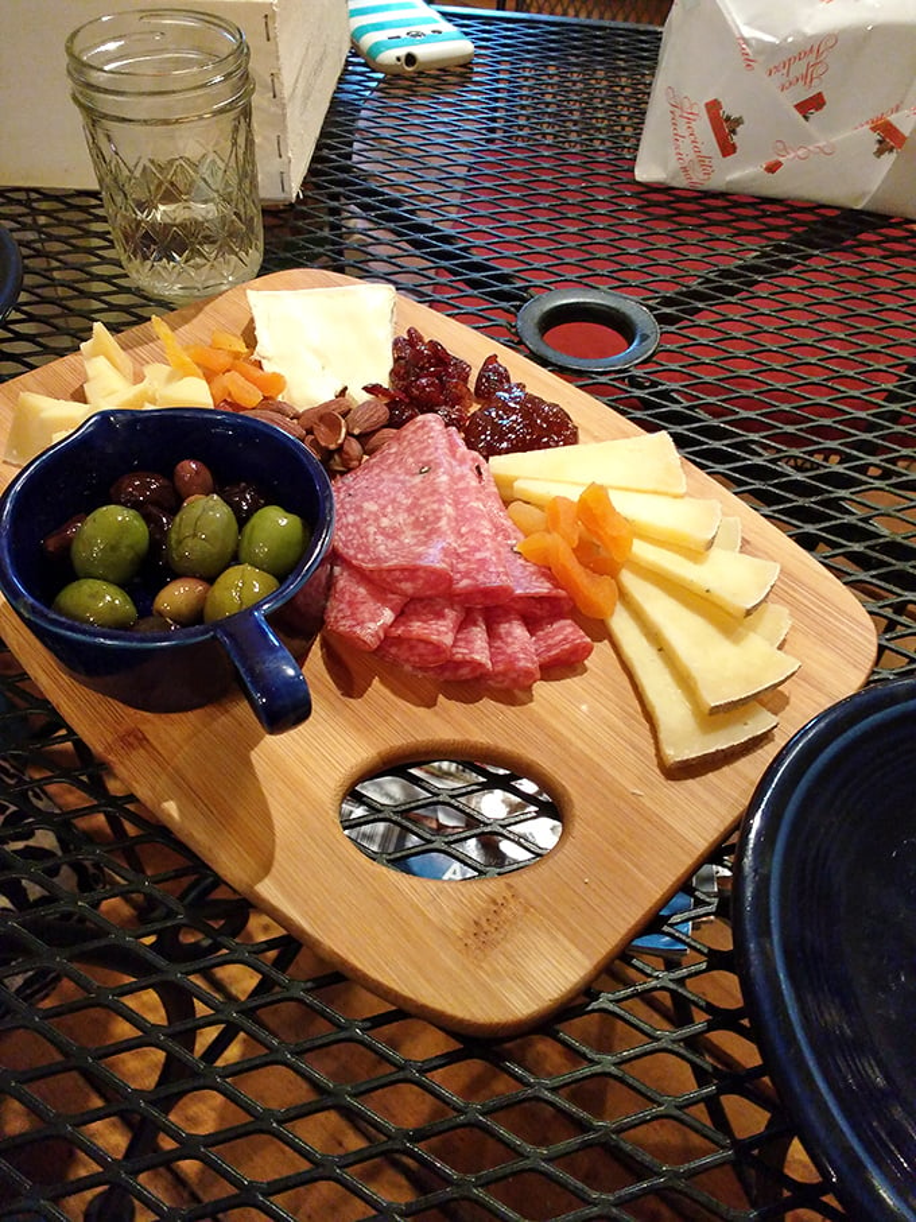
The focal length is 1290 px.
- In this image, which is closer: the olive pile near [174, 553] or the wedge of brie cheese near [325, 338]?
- The olive pile is closer.
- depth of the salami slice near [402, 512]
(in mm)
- 481 mm, roughly.
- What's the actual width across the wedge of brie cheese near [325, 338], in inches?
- Around 2.3 in, I'd say.
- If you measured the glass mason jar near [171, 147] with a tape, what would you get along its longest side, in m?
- 0.125 m.
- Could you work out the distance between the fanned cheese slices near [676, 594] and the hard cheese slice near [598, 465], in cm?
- I get 6.5 cm.
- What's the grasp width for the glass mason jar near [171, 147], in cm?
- Probably around 6.9 cm.
